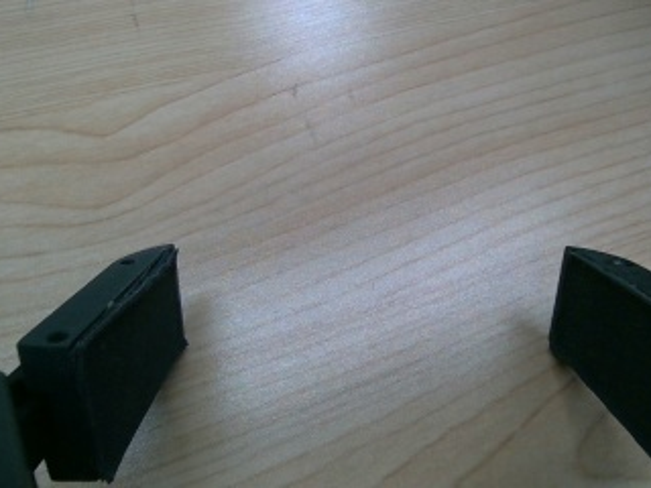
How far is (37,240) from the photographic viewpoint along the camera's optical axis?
113 millimetres

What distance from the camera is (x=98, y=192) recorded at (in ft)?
0.39

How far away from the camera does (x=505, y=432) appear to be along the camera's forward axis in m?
0.09

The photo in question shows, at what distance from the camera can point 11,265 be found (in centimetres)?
10.9

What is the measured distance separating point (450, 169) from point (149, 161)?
0.08 m

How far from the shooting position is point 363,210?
0.12 meters

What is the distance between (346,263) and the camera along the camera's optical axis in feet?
0.36

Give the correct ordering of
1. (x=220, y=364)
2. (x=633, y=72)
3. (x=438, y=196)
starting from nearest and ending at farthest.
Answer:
1. (x=220, y=364)
2. (x=438, y=196)
3. (x=633, y=72)

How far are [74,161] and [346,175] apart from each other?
7.7 centimetres

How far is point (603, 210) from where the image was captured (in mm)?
117

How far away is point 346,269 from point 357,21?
0.304 ft

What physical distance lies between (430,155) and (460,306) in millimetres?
45

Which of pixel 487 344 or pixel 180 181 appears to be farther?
pixel 180 181

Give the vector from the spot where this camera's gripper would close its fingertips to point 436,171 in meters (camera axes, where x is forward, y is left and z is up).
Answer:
(0.009, -0.021, 0.028)

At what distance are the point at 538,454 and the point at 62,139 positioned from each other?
0.478 feet

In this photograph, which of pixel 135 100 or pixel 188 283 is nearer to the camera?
pixel 188 283

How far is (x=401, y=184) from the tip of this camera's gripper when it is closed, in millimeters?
27

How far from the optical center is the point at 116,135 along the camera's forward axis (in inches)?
5.05

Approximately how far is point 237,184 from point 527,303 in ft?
0.26

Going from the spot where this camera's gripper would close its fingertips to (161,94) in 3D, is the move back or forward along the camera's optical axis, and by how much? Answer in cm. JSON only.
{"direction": "forward", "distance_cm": 2.2}

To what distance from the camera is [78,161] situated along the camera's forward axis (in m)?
0.12

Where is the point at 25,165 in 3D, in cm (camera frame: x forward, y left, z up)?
(12.3, 8.4, 2.2)

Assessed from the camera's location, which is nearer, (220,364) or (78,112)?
(220,364)

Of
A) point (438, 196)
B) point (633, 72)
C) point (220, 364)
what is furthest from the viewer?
point (633, 72)

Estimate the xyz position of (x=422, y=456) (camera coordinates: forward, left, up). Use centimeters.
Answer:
(9.0, -2.0, -4.4)

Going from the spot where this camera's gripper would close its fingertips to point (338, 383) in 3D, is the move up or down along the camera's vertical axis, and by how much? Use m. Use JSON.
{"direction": "down", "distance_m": 0.023}

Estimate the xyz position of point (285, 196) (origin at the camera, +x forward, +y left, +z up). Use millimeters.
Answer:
(119, 11, 13)
